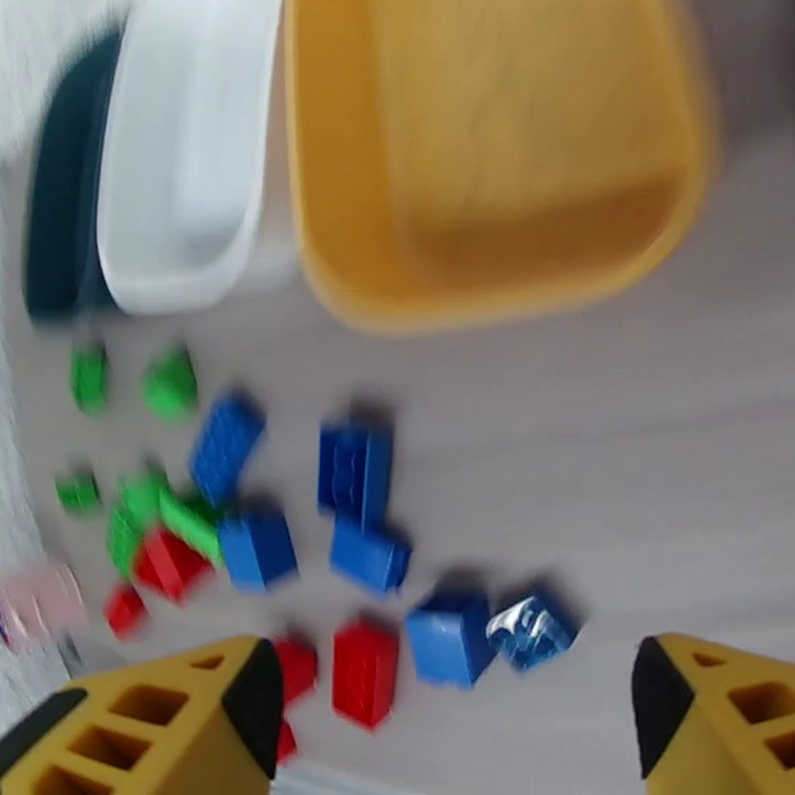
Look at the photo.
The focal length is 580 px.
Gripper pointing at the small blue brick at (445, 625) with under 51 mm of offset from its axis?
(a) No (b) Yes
(a)
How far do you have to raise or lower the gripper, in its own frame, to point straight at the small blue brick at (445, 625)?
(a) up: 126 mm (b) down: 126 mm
(b)
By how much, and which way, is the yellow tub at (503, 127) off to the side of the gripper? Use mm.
Right: 15 mm
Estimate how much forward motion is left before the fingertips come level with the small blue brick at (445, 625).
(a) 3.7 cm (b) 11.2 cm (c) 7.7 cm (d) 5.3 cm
(b)
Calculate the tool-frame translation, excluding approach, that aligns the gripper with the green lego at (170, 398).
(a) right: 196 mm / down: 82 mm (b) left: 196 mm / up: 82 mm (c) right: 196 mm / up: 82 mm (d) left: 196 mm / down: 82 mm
(d)
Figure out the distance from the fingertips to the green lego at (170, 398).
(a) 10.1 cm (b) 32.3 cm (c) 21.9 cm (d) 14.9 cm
(b)
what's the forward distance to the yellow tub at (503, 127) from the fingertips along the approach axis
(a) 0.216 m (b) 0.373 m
(a)
